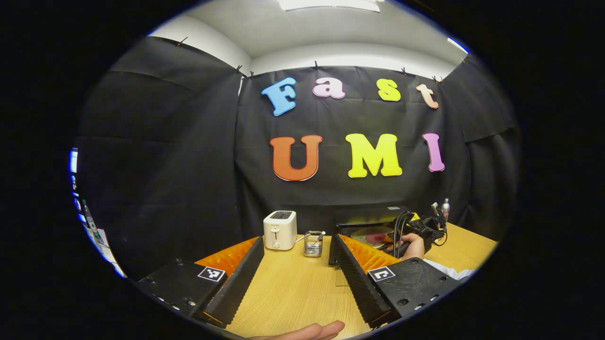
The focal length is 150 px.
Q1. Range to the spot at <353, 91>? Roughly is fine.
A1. 0.85 m

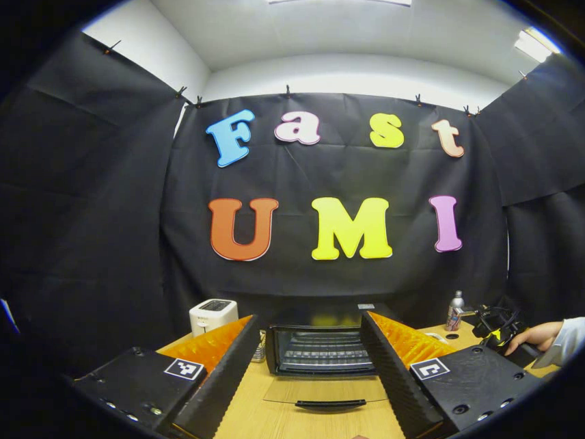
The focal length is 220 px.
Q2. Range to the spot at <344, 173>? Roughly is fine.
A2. 0.94 m

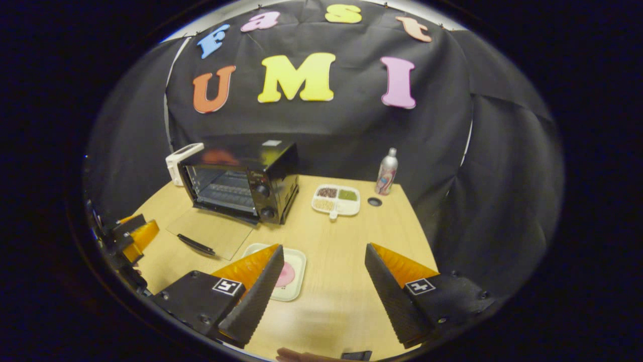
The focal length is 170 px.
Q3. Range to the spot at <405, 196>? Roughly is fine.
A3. 0.61 m

